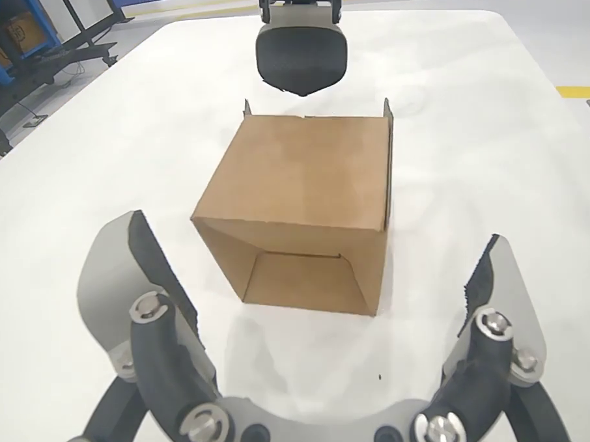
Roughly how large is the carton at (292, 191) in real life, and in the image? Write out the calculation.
True size ≈ 10.7 cm
Edge pixels: (282, 306), (299, 117)
Apparent size = √((299 - 282)² + (306 - 117)²) = 190 px
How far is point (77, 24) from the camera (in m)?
2.44
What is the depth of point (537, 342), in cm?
8.3
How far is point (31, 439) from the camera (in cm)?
14.6
